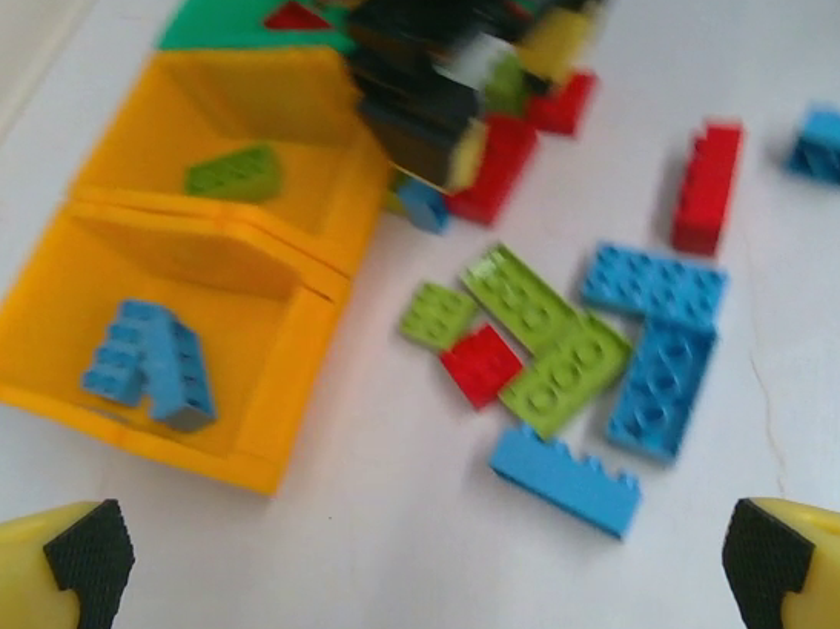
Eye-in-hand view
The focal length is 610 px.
Input: Seen from the reverse side of a transparent slide of this photo, which side of the red lego at (481, 362) is the long blue studded plastic brick at (628, 281) on: right or left?
Output: Left.
Input: If you stood in front of the camera looking at it, would the long blue studded plastic brick at (628, 281) be on your left?
Output: Yes.
